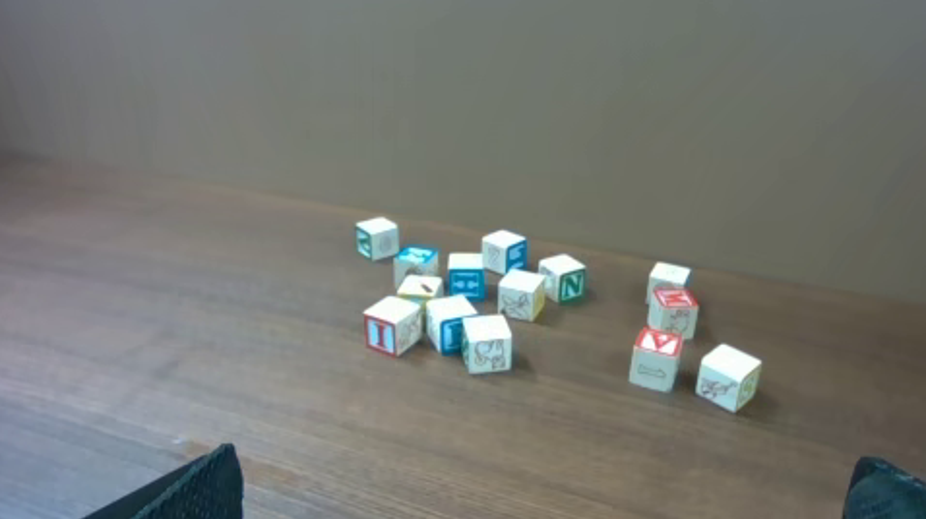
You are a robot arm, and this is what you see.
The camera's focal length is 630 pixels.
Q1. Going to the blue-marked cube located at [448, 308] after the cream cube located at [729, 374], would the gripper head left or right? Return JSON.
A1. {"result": "left"}

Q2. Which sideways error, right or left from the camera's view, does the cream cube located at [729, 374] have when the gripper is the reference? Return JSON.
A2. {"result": "right"}

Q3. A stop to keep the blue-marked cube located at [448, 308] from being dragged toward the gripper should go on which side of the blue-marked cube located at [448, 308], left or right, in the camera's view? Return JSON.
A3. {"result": "right"}

